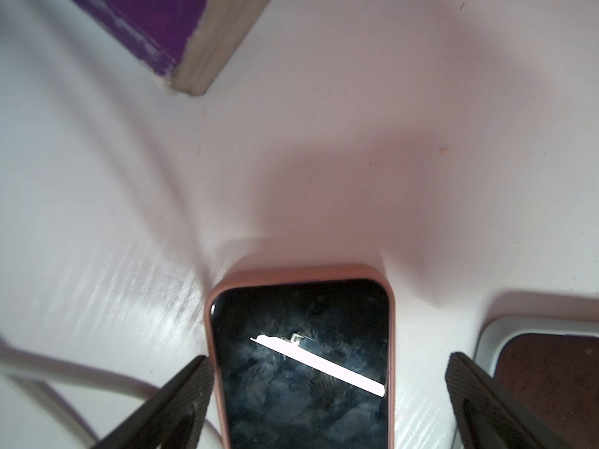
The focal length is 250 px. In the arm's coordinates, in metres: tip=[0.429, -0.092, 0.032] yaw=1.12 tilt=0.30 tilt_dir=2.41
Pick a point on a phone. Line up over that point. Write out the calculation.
Phone: at (301, 328)
Where the gripper would land: (328, 349)
Error right in the image ≈ -0.011 m
Error up in the image ≈ 0.009 m
Image right, in the arm's axes = (cos(yaw), sin(yaw)) = (cos(1.12), sin(1.12)) = (0.436, 0.900)
Image up, in the arm's axes = (-sin(yaw), cos(yaw)) = (-0.900, 0.436)
Move = error right × image right + error up × image up = -0.011 × (0.436, 0.900) + 0.009 × (-0.900, 0.436) = (-0.013, -0.006) m
New position = tip + move = (0.429, -0.092) + (-0.013, -0.006) = (0.416, -0.098) m
Distance to move = √((-0.013)² + (-0.006)²) = 0.014 m
Lined up before moving (within 0.02 m)? 0.014 < 0.02, so yes
